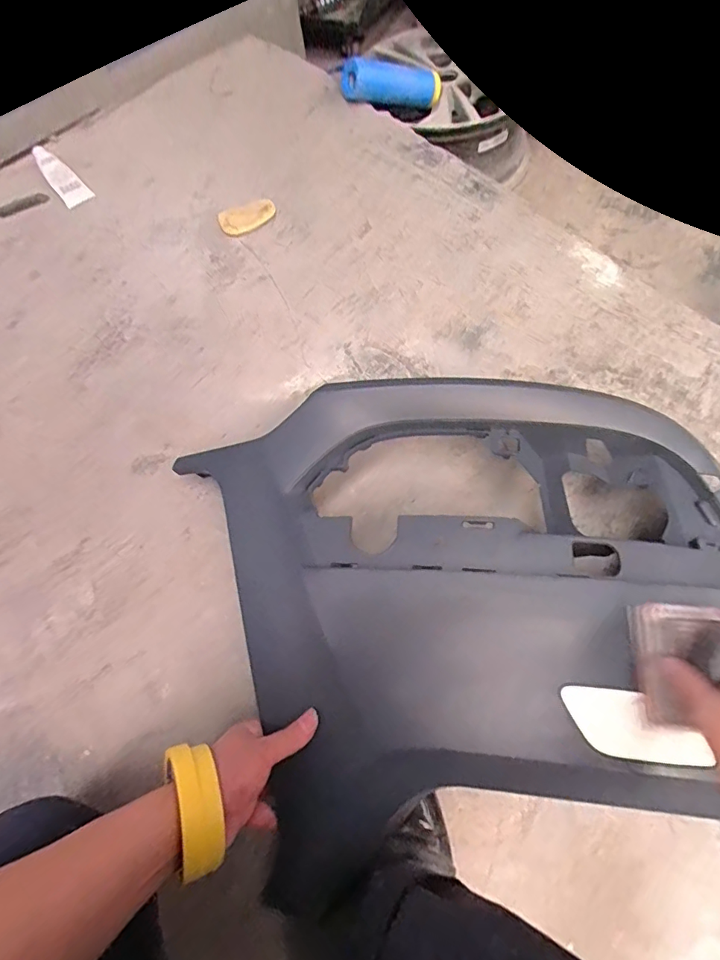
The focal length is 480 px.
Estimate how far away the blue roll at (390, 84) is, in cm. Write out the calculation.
Edge pixels: (340, 75), (440, 94)
Actual span ≈ 23.7 cm
Span in pixels = √((440 − 340)² + (94 − 75)²) = 102 px
Depth = focal length × actual span / span in pixels = 480 × 23.7 / 102 = 111.5 cm
